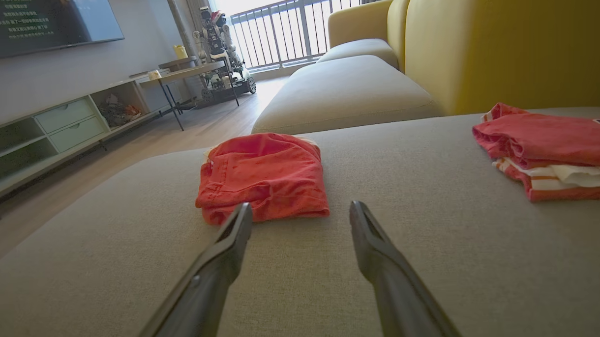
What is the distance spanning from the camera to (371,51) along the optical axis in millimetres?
1788

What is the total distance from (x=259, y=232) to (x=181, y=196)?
17.0 cm

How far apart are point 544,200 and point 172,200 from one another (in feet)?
1.445

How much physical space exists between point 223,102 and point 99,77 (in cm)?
124.6

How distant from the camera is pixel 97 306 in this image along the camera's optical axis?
226mm

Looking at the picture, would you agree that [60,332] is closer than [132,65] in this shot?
Yes

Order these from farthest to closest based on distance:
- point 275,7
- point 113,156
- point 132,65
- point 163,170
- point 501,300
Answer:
point 275,7
point 132,65
point 113,156
point 163,170
point 501,300

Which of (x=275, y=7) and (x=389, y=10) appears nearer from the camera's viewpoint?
(x=389, y=10)

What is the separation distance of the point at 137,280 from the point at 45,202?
192.1 cm

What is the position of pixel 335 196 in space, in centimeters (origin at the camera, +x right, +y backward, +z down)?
(4.1, -28.3, 3.3)

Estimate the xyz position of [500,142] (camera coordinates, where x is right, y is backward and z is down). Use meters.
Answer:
(0.232, -0.280, -0.031)

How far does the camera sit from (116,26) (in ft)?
8.387

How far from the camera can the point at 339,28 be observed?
2.794 m

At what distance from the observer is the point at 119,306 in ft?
0.726

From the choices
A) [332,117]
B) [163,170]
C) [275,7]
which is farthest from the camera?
[275,7]

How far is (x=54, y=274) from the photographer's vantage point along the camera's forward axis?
27.6 centimetres

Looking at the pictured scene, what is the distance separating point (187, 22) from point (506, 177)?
4158 millimetres

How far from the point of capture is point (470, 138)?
0.341 metres

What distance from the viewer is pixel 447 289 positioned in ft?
0.568

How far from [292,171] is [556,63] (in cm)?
62.5

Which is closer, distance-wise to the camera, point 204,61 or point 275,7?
point 204,61

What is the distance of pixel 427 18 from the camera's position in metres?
0.910

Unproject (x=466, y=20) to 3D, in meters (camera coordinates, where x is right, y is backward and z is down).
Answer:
(0.375, -0.559, -0.332)
